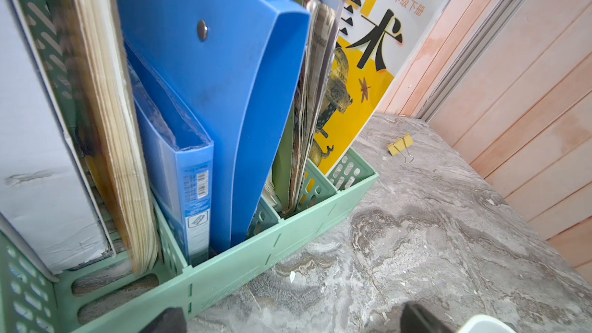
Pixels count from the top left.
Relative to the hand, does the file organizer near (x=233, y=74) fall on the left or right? left
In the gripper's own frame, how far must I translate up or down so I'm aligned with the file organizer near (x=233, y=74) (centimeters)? 8.2 centimeters up
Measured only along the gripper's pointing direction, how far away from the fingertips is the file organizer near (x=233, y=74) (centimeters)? 4.8 centimeters
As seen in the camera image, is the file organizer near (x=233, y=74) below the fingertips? no
